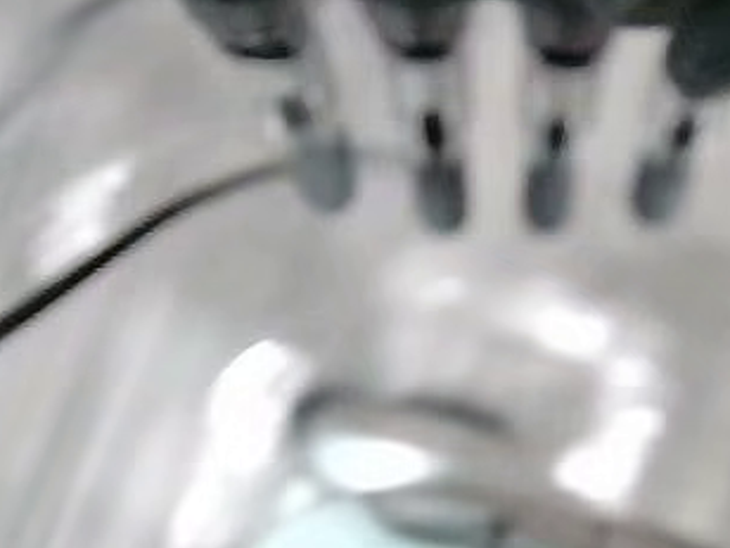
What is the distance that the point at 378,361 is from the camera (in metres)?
0.579

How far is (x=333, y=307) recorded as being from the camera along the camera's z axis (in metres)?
0.588

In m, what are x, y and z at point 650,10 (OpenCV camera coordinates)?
(0.030, -0.028, 0.077)

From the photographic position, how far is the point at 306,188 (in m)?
0.162

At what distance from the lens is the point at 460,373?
57.2cm

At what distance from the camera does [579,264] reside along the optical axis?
0.577 m

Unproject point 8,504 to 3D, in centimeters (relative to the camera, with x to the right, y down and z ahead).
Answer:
(-28.5, 18.8, 60.4)

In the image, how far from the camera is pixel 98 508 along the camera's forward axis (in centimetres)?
59.8

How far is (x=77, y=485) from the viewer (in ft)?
1.970

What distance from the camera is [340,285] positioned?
589mm

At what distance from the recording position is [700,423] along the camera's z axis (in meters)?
0.560
